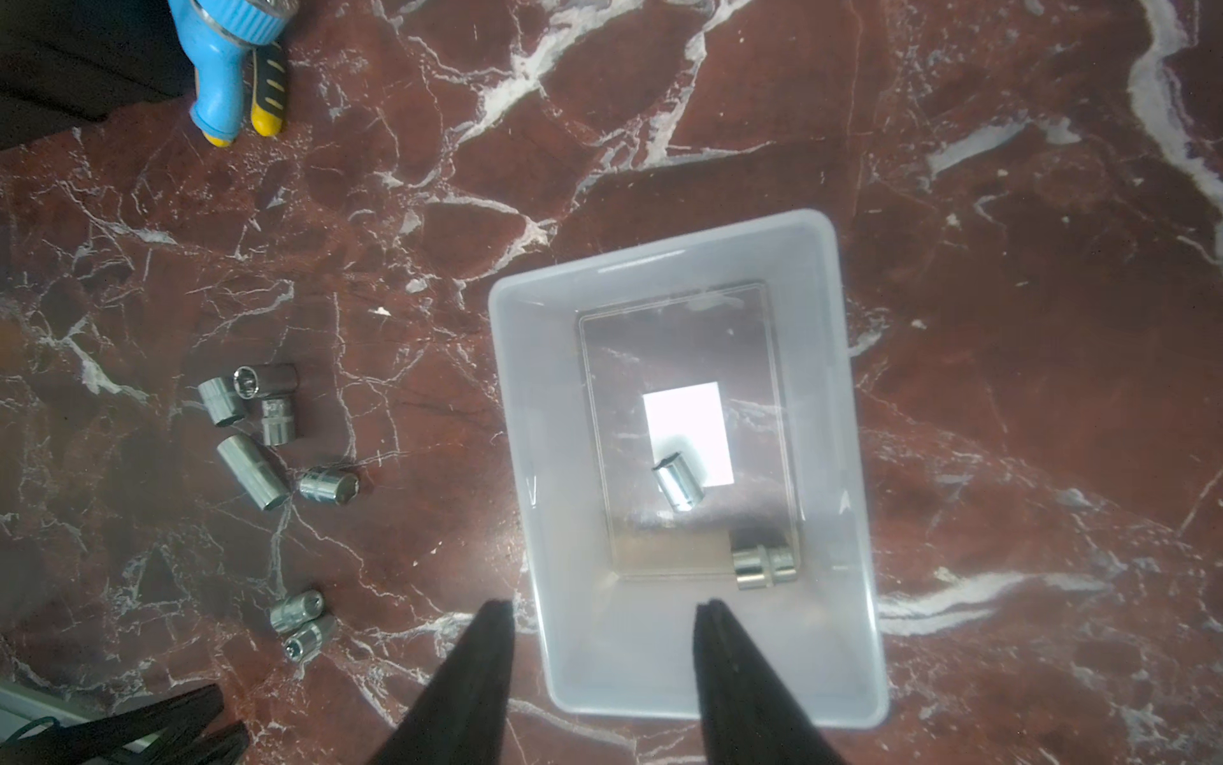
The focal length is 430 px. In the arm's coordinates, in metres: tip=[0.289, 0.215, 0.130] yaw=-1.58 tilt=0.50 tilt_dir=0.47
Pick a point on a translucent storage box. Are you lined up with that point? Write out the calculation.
Translucent storage box: at (669, 346)
Going straight down, the gripper lands at: (658, 488)
Gap right in the picture ≈ 0.002 m
Gap up in the picture ≈ 0.062 m
Picture right, in the arm's axes = (cos(yaw), sin(yaw)) = (cos(-1.58), sin(-1.58)) = (-0.009, -1.000)
Picture up, in the arm's axes = (-sin(yaw), cos(yaw)) = (1.000, -0.009)
Move = gap right × picture right + gap up × picture up = 0.002 × (-0.009, -1.000) + 0.062 × (1.000, -0.009) = (0.062, -0.003) m
Goal = tip + move = (0.289, 0.215) + (0.062, -0.003) = (0.351, 0.212) m
Length of the move = √(0.062² + (-0.003)²) = 0.062 m
Lined up (within 0.02 m)? 0.062 ≥ 0.02, so no
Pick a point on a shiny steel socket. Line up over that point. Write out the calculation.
Shiny steel socket: at (325, 484)
Going straight down, the gripper lands at: (658, 488)
Gap right in the picture ≈ -0.188 m
Gap up in the picture ≈ -0.012 m
Picture right, in the arm's axes = (cos(yaw), sin(yaw)) = (cos(-1.58), sin(-1.58)) = (-0.009, -1.000)
Picture up, in the arm's axes = (-sin(yaw), cos(yaw)) = (1.000, -0.009)
Move = gap right × picture right + gap up × picture up = -0.188 × (-0.009, -1.000) + (-0.012) × (1.000, -0.009) = (-0.010, 0.188) m
Goal = tip + move = (0.289, 0.215) + (-0.010, 0.188) = (0.279, 0.403) m
Length of the move = √((-0.010)² + 0.188²) = 0.188 m
Lined up to begin with (within 0.02 m)? 0.188 ≥ 0.02, so no
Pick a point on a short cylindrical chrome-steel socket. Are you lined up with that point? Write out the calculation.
Short cylindrical chrome-steel socket: at (239, 452)
Going straight down, the gripper lands at: (658, 488)
Gap right in the picture ≈ -0.255 m
Gap up in the picture ≈ 0.001 m
Picture right, in the arm's axes = (cos(yaw), sin(yaw)) = (cos(-1.58), sin(-1.58)) = (-0.009, -1.000)
Picture up, in the arm's axes = (-sin(yaw), cos(yaw)) = (1.000, -0.009)
Move = gap right × picture right + gap up × picture up = -0.255 × (-0.009, -1.000) + 0.001 × (1.000, -0.009) = (0.003, 0.255) m
Goal = tip + move = (0.289, 0.215) + (0.003, 0.255) = (0.292, 0.470) m
Length of the move = √(0.003² + 0.255²) = 0.255 m
Lined up (within 0.02 m)? 0.255 ≥ 0.02, so no
